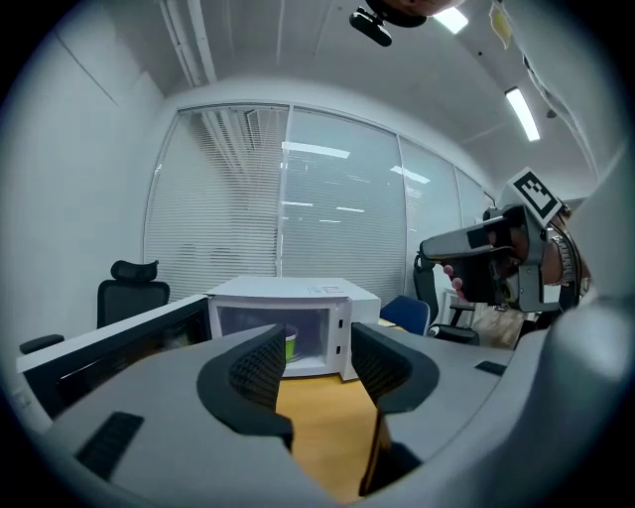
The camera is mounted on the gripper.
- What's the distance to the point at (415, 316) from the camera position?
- 87.5 centimetres
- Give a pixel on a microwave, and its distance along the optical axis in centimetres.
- (298, 303), 35.9 centimetres
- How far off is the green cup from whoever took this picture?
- 38.4 centimetres
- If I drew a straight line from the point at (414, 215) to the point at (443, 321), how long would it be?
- 144.5 centimetres
